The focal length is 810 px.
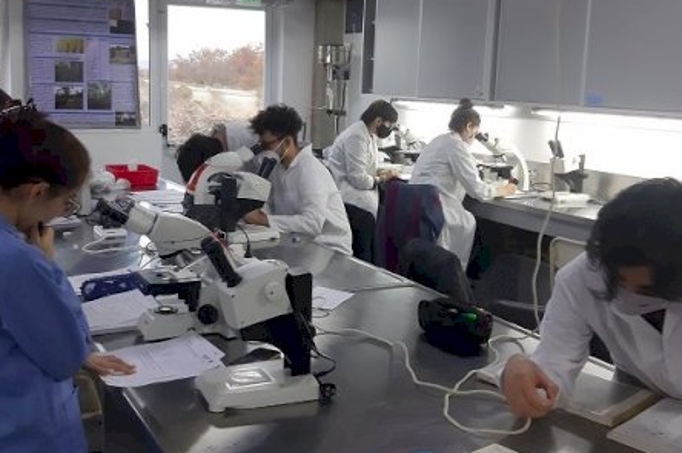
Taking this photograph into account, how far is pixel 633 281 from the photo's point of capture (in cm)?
142

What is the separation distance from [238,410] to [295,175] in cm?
201

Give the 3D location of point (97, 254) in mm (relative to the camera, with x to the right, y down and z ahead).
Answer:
(-939, 106, 3073)

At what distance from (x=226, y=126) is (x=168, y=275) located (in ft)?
6.54

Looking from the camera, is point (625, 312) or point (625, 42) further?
point (625, 42)

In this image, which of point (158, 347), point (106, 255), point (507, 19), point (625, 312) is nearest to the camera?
point (625, 312)

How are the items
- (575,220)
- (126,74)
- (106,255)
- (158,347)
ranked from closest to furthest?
(158,347), (106,255), (575,220), (126,74)

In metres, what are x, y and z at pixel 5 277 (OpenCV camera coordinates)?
(-0.56, 0.08, 1.31)

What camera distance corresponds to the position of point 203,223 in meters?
2.79

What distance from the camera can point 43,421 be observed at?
4.66 ft

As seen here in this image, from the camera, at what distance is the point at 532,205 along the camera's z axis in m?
4.62

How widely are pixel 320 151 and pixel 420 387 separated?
4924mm

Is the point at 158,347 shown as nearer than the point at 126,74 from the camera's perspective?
Yes

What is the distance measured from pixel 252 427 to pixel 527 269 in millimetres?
3814

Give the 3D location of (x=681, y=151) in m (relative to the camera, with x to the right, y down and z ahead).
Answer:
(1.81, -0.40, 4.45)

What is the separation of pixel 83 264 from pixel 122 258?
0.17m

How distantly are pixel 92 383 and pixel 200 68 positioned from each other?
5.03 metres

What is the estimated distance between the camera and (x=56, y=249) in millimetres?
3088

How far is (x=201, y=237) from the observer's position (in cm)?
234

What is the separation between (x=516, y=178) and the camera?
5.12 metres

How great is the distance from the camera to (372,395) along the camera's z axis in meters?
1.77

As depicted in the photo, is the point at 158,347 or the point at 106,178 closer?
the point at 158,347

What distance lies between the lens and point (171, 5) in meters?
6.55
